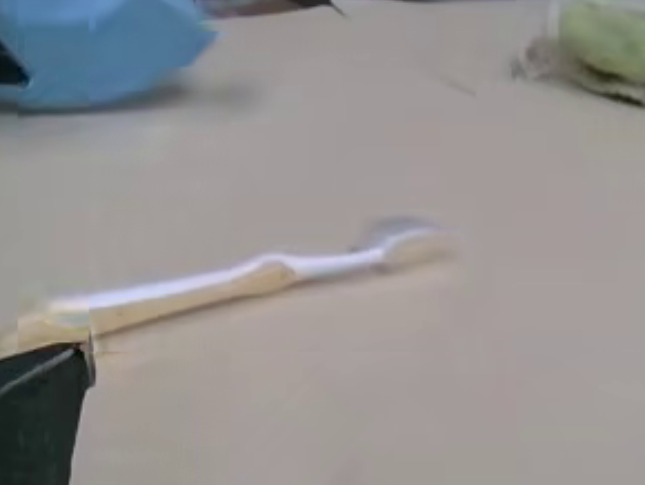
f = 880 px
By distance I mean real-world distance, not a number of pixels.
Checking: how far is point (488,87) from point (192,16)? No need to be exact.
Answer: Roughly 20 cm
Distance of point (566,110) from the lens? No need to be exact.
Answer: Roughly 55 cm
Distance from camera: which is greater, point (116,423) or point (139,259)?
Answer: Point (139,259)
